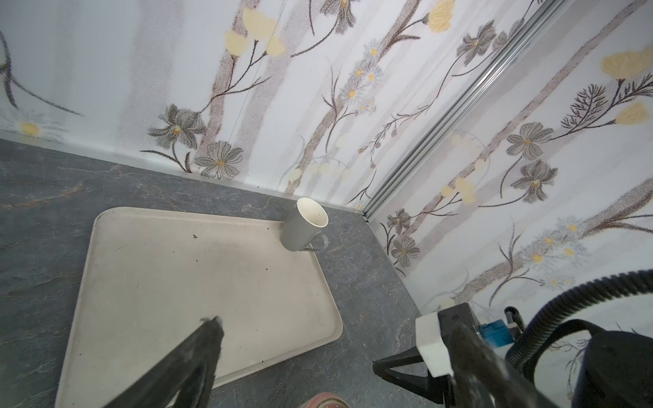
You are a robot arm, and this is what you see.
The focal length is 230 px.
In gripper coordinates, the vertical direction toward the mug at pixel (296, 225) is down.
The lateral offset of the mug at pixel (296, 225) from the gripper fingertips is 8 centimetres to the left.
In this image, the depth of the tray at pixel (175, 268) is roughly 35 centimetres.
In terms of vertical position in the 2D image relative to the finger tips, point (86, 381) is further down.
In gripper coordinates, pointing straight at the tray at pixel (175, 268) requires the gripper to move down.
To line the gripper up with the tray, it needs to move 24 centimetres to the left.
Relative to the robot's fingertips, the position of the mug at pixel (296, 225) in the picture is higher.
